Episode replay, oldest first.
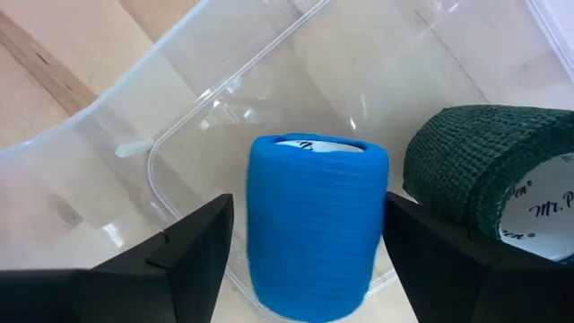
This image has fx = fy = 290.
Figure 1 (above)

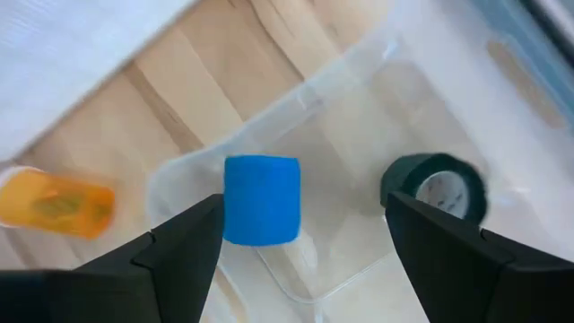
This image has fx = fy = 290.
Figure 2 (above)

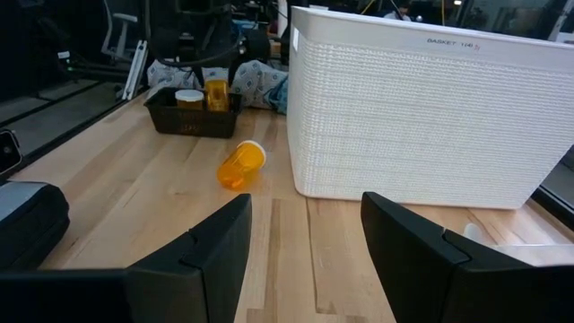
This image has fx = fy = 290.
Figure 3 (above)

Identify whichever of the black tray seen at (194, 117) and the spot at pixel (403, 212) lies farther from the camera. The farther one is the black tray seen at (194, 117).
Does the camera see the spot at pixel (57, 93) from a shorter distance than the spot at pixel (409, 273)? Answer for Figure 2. no
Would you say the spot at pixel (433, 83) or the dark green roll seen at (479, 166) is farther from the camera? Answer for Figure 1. The spot at pixel (433, 83) is the farther one.
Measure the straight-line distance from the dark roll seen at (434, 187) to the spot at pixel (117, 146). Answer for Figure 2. They're about 23.1cm apart.
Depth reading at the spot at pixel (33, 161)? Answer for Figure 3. It's about 38.5cm away.
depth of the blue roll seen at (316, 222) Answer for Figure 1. Roughly 8.6cm.
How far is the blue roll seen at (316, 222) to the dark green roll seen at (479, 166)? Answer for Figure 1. Best guess: 4.6cm.
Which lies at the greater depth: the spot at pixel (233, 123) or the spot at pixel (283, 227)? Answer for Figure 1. The spot at pixel (233, 123) lies farther out.
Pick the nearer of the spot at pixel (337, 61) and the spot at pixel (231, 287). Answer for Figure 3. The spot at pixel (231, 287) is the nearer one.
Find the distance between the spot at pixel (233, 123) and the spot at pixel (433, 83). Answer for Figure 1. Approximately 9.0cm.
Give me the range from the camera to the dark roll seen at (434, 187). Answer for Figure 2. Looks like 16.2cm.
